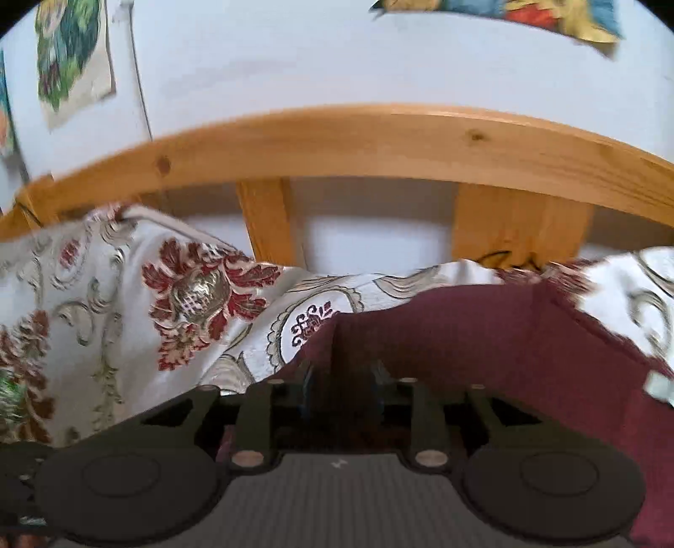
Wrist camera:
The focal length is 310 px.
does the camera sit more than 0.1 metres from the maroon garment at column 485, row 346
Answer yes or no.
Yes

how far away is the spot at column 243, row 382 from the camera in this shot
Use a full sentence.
The z-distance from the camera to the spot at column 243, row 382 is 0.20 metres.

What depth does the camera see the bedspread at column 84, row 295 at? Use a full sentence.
Relative to the camera, the bedspread at column 84, row 295 sits at a depth of 0.26 metres.

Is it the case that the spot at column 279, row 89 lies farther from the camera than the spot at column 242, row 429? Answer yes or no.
Yes

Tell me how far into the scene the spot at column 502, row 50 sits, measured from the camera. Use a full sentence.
Relative to the camera, the spot at column 502, row 50 sits at a depth of 0.18 metres.

